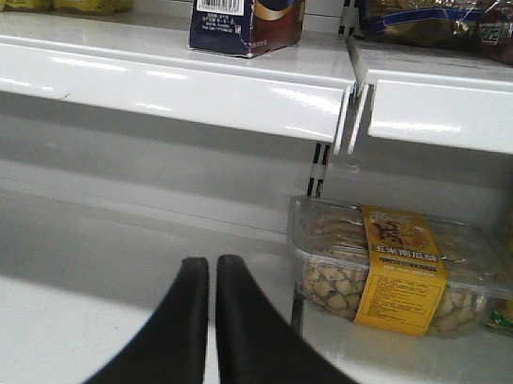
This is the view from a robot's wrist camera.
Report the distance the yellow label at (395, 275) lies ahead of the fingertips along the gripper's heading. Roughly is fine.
Approx. 30 centimetres.

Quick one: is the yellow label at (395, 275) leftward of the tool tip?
No.

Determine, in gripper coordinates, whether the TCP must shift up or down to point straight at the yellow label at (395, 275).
Down.

